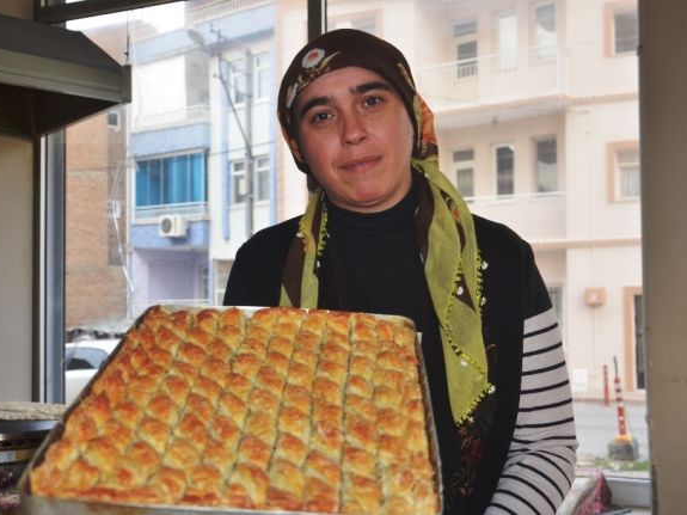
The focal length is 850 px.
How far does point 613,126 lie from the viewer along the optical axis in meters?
2.91

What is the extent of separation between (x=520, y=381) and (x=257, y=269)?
0.47m

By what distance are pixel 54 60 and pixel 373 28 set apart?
1.32 metres

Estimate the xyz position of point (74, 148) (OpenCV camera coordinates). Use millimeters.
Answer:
(-1312, -531, 4135)

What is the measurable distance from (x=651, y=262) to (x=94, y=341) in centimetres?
267

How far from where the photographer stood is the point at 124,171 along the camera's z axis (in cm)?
402

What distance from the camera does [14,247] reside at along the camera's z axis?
158 inches

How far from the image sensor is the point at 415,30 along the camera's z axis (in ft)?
10.6

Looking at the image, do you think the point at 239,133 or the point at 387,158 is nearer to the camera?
the point at 387,158

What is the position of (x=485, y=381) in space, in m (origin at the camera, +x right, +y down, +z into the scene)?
(0.21, 0.18, 1.22)

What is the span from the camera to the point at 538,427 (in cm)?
122

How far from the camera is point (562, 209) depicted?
3098 millimetres

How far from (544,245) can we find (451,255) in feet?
6.39

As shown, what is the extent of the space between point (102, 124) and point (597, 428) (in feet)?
8.60

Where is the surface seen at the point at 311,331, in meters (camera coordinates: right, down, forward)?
(-0.04, 0.10, 1.14)

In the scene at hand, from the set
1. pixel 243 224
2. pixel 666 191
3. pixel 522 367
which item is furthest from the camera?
pixel 243 224

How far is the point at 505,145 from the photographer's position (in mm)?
3161

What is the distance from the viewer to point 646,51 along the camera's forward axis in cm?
255

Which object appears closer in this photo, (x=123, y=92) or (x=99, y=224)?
(x=123, y=92)

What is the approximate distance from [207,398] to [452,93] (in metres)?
2.41

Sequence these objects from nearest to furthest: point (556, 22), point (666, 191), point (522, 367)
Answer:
point (522, 367)
point (666, 191)
point (556, 22)

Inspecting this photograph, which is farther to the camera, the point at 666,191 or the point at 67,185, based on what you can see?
the point at 67,185

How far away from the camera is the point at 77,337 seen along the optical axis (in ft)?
13.6
